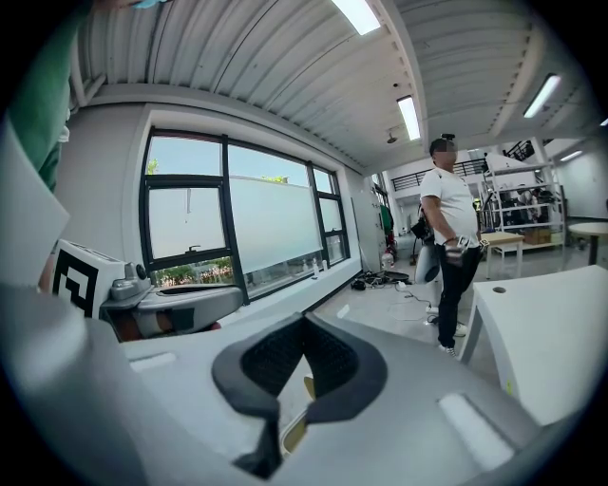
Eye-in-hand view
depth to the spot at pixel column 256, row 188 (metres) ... 1.88
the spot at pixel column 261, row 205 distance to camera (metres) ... 1.92
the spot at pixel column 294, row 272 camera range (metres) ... 2.25
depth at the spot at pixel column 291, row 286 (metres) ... 2.07
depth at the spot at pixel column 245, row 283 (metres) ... 1.67
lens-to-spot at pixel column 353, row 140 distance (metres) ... 2.55
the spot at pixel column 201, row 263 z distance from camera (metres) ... 1.34
